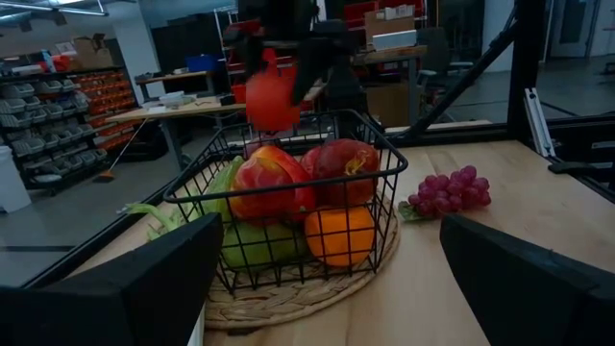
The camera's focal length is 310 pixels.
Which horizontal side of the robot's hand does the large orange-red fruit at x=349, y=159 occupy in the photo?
right
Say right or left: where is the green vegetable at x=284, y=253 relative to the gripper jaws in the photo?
left
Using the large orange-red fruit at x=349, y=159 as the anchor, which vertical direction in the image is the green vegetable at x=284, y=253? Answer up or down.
down
